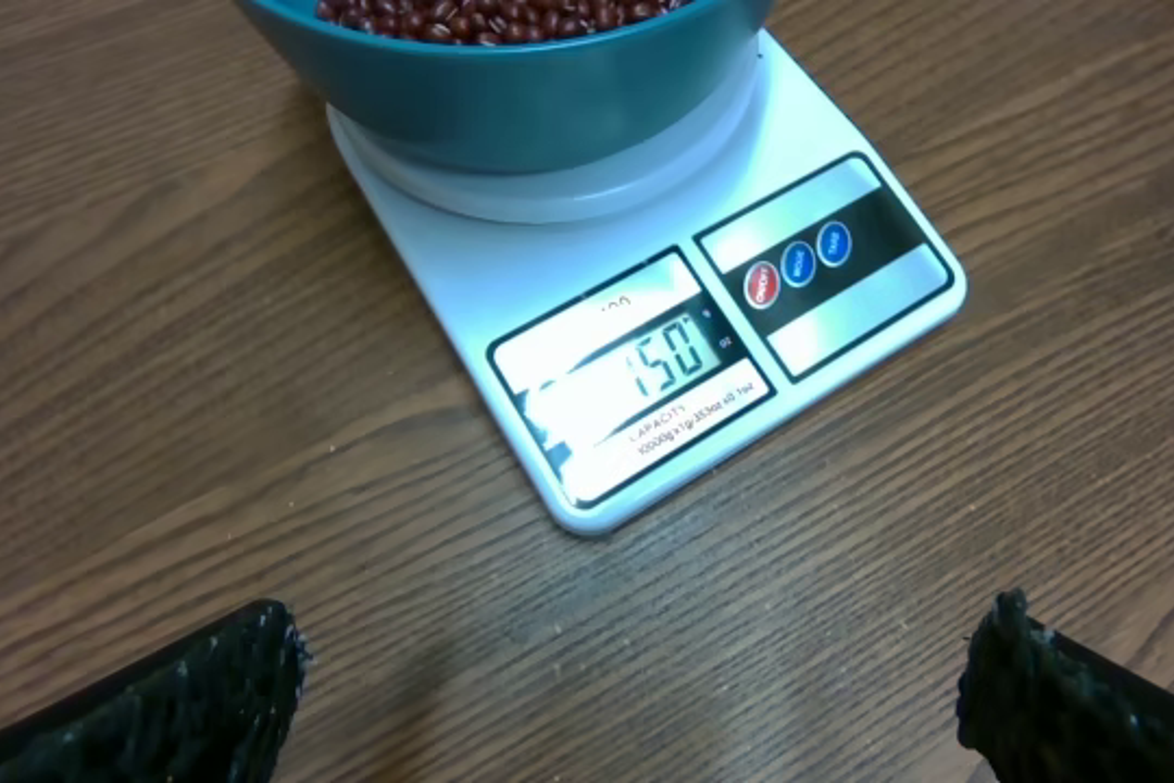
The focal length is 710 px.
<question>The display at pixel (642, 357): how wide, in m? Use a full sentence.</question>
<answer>The display at pixel (642, 357) measures 0.067 m across.</answer>
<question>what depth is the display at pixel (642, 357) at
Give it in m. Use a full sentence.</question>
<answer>The distance between the lens and the display at pixel (642, 357) is 0.208 m.</answer>
